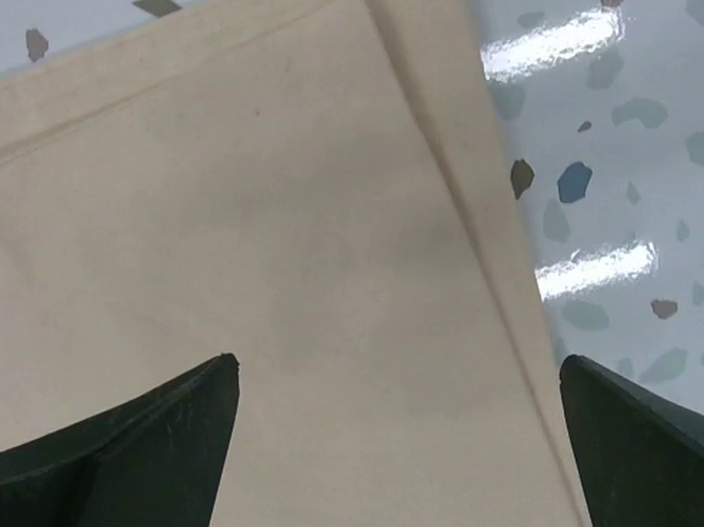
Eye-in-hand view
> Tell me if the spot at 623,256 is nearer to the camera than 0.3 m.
yes
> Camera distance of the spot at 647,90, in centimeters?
It's about 19.4 cm away.
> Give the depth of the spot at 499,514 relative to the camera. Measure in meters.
Maybe 0.256 m.
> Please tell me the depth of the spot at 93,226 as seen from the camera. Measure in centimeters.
That's 23.8 cm.
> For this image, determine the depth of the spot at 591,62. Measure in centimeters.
That's 19.5 cm.
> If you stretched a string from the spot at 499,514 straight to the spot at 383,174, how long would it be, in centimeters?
approx 16.9 cm
